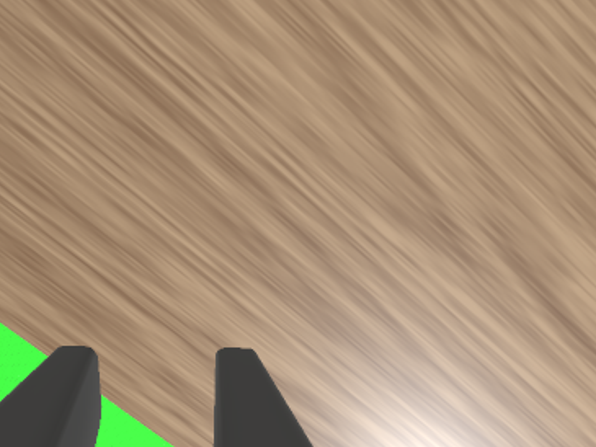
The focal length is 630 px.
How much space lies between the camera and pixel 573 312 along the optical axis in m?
0.264

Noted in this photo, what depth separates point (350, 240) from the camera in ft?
0.791

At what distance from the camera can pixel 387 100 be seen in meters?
0.222

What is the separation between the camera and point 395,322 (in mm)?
257

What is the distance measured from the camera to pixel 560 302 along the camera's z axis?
0.262m
